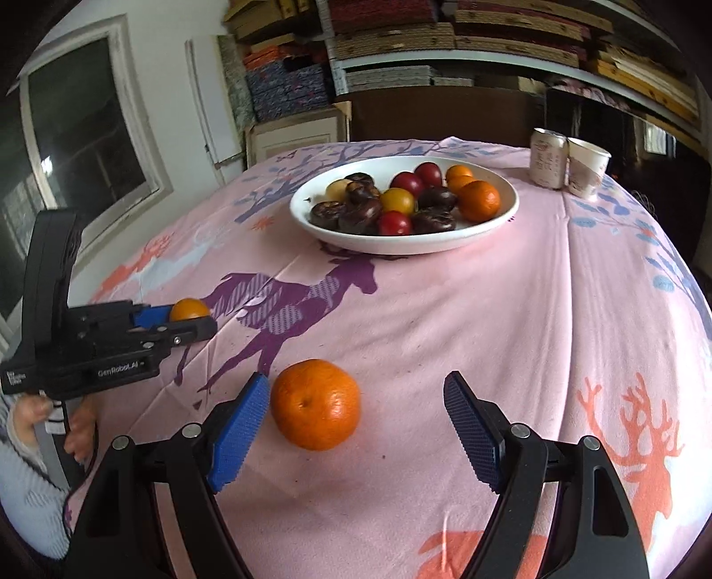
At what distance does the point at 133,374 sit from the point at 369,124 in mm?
1301

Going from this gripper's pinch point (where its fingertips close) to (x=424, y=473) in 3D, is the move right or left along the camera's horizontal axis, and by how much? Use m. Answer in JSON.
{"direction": "right", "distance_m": 0.032}

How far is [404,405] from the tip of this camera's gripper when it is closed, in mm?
36

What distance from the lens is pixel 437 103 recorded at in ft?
2.930

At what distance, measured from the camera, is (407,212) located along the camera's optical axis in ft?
0.818

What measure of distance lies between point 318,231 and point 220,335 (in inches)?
4.79

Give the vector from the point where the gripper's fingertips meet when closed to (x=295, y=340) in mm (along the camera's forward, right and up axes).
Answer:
(66, -47, 10)

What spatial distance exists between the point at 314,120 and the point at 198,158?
649 millimetres

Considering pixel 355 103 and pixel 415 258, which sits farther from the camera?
pixel 355 103

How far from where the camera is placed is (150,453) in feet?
0.197

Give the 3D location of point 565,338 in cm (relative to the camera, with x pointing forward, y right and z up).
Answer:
(14.9, 14.3, -2.4)

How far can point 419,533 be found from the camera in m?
0.091

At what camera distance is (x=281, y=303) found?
22.5 centimetres

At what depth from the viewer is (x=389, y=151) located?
1.641 ft

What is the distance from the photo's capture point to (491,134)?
87.3cm

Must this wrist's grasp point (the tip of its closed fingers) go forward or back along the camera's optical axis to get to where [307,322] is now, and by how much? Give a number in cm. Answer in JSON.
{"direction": "forward", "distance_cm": 7.6}

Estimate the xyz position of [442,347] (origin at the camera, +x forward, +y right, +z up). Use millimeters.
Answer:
(169, 54, -28)

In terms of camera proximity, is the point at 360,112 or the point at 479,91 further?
the point at 360,112

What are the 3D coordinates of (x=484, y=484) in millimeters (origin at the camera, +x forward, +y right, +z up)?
(102, 62, -88)

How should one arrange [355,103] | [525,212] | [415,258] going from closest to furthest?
[415,258], [525,212], [355,103]

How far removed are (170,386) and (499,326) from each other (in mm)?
253

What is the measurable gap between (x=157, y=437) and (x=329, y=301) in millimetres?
174

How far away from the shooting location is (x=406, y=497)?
0.106 meters

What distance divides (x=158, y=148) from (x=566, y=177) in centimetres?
153.5

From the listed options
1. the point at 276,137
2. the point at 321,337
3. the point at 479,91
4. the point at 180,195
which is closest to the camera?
the point at 321,337

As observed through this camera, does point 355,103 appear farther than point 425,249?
Yes

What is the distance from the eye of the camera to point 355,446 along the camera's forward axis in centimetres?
13.2
